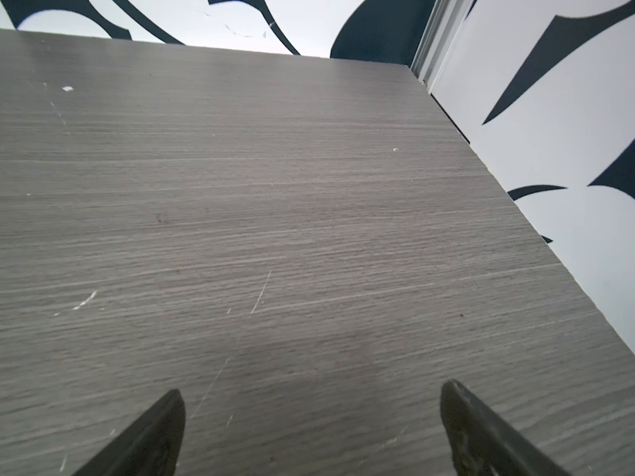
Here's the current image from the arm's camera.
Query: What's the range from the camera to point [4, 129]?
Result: Estimated at 8.0 inches.
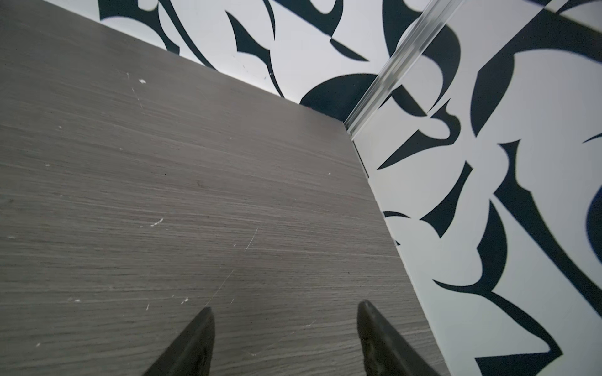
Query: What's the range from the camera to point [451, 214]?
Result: Estimated at 13.1 inches.
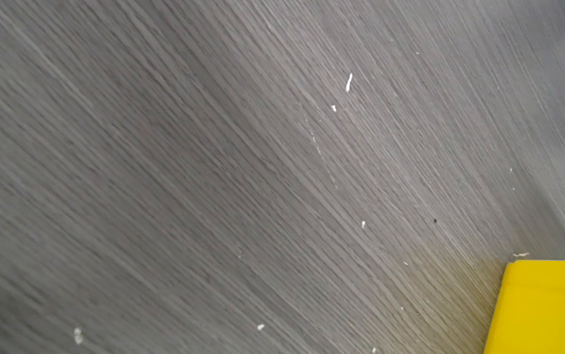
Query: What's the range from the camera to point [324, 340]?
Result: Estimated at 7.0 inches.
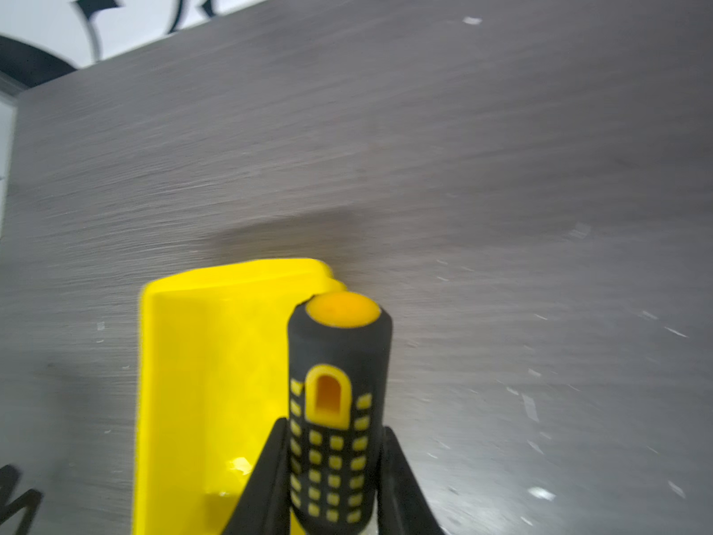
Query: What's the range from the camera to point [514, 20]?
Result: Estimated at 10.7 inches.
